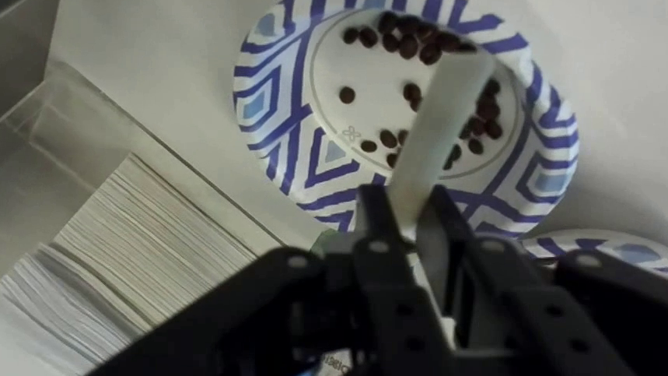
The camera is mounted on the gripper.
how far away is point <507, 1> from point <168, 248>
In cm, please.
A straight line from point <168, 248> to point <507, 1> would be 26.1 cm long.
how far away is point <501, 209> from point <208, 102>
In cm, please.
A straight line from point <208, 102> to point <501, 209> would be 17.4 cm long.
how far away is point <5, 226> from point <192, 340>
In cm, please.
A straight line from point <192, 340> to point <5, 226> would be 36.7 cm long.
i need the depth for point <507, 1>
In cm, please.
The range from the camera to point <507, 1> is 22.7 cm.
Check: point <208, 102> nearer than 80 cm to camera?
yep
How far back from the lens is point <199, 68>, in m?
From where the picture was taken, point <199, 68> is about 0.313 m away.
